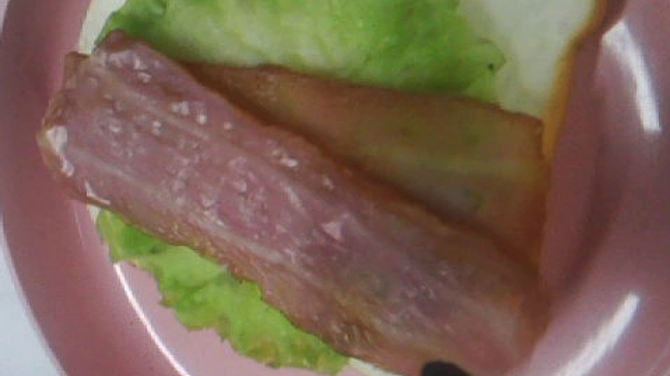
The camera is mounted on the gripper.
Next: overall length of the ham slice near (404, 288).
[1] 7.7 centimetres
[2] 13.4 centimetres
[2]
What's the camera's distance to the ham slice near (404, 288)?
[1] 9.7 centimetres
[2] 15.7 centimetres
[2]
